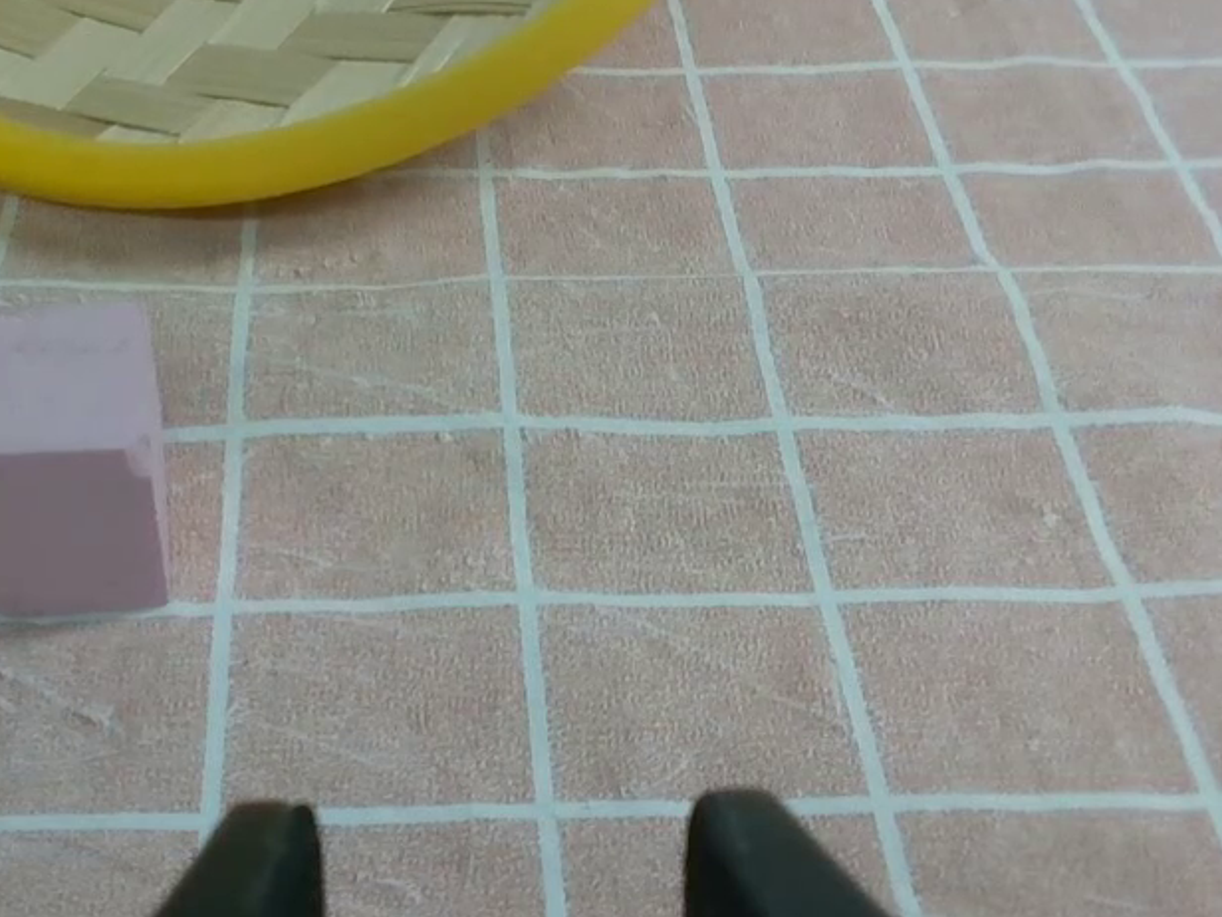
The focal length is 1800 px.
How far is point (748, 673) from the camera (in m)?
0.28
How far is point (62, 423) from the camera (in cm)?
26.5
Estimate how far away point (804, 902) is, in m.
0.10
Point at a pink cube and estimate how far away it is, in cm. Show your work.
Location: (40, 469)
Endpoints: (31, 312), (48, 613)
Span in pixels = √((48 - 31)² + (613 - 312)²) = 301 px
Real span ≈ 4.7 cm
Distance from the camera = focal length × real span / span in pixels = 1800 × 4.7 / 301 = 28.1 cm
